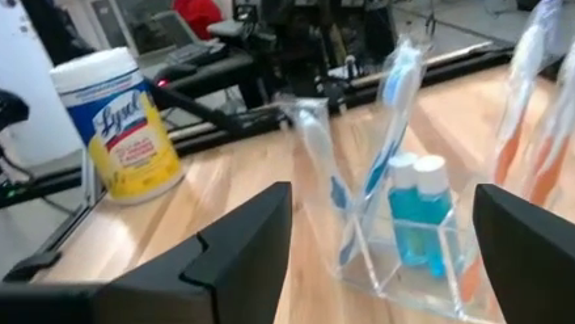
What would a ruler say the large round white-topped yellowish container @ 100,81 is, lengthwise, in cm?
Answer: 21.0 cm
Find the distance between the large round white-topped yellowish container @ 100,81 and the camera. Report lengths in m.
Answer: 0.556 m
